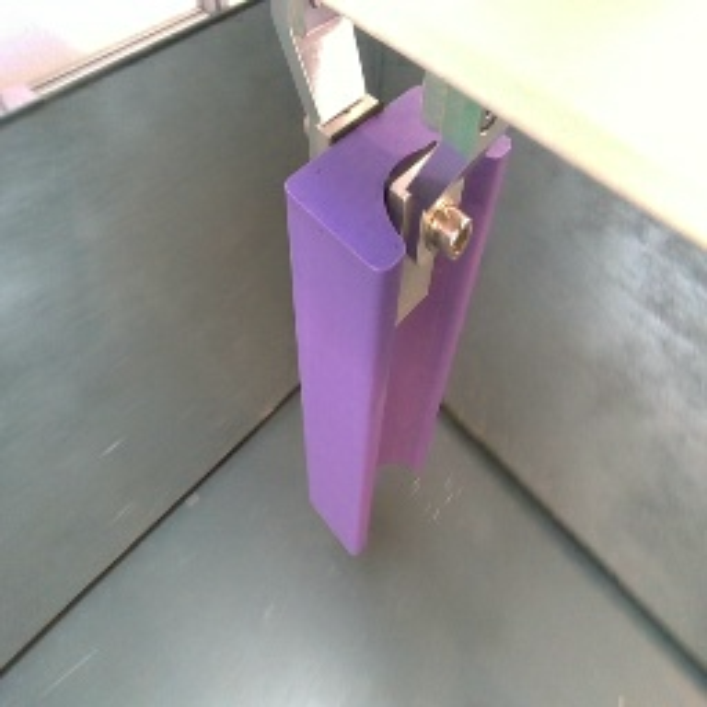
Is the distance from the camera to pixel x=368, y=285 greater than the distance to pixel x=59, y=332? Return JSON.
Answer:
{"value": false}
Report the depth value at pixel x=644, y=330. Use mm. Return JSON.
Answer:
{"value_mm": 276}
In this picture, how far from the camera is pixel x=608, y=222? Use mm. Return JSON.
Answer:
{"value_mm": 289}
Find the real distance, not the image one, between pixel x=528, y=374 and pixel x=368, y=285. Use mm. Return JSON.
Answer:
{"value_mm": 225}
Let me know the depth of pixel x=89, y=114. Use mm. Return JSON.
Answer:
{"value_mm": 276}
Estimate the distance from the camera to pixel x=150, y=186. Use mm. Return JSON.
Answer:
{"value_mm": 295}
Pixel x=528, y=374 is less than 200 mm from camera, true? Return JSON.
Answer:
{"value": false}
